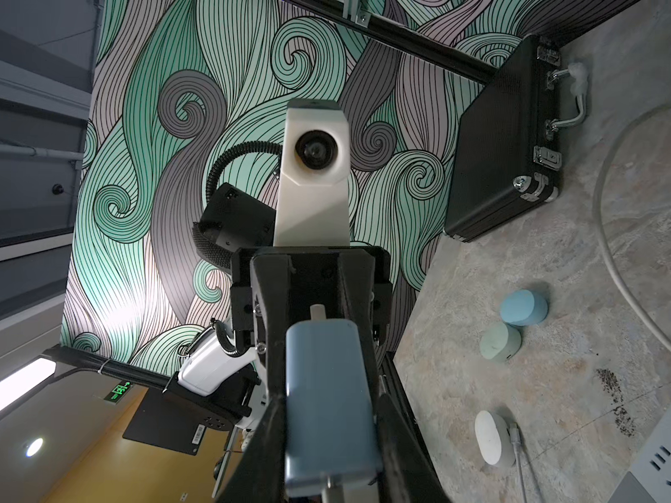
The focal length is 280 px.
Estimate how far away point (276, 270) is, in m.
0.15
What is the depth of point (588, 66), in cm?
41.3
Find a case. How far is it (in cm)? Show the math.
Pixel: (328, 405)
Edge pixels: (286, 411), (371, 401)
Size in pixels = sqrt((371 - 286)**2 + (411 - 401)**2) = 86 px
Real size ~ 2.5 cm
Depth = focal length * real size / size in pixels = 280 * 2.5 / 86 = 8.1 cm
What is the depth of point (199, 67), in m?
0.71
